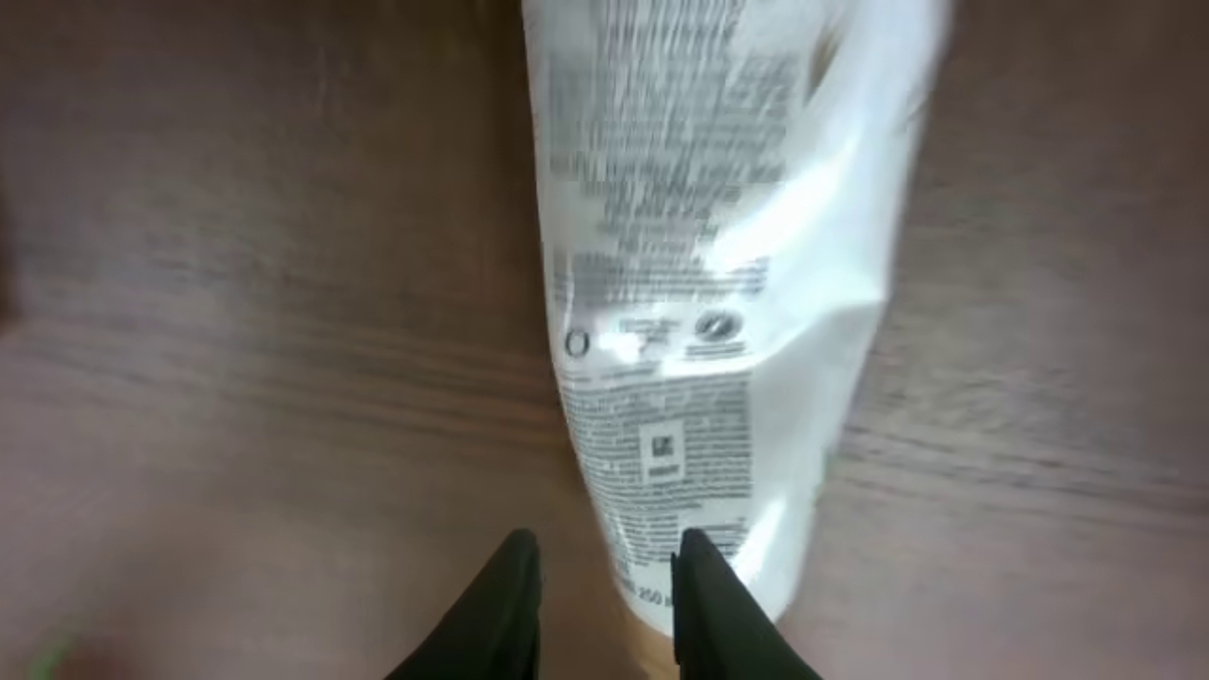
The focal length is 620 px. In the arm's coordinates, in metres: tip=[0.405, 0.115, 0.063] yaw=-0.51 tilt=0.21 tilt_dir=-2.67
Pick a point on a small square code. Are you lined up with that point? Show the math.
Small square code: pixel (665, 450)
Where the gripper would land: (620, 411)
Offset right in the picture: about 0.010 m
Offset up in the picture: about -0.009 m
Picture right, in the arm's axes = (cos(yaw), sin(yaw)) = (cos(-0.51), sin(-0.51)) = (0.873, -0.488)
Picture up, in the arm's axes = (-sin(yaw), cos(yaw)) = (0.488, 0.873)
Move = offset right * picture right + offset up * picture up = 0.010 * (0.873, -0.488) + (-0.009) * (0.488, 0.873) = (0.004, -0.013) m
Goal = tip + move = (0.405, 0.115) + (0.004, -0.013) = (0.409, 0.102) m
Distance to move = sqrt(0.004^2 + (-0.013)^2) = 0.014 m
Lined up (within 0.02 m)? 0.014 < 0.02, so yes
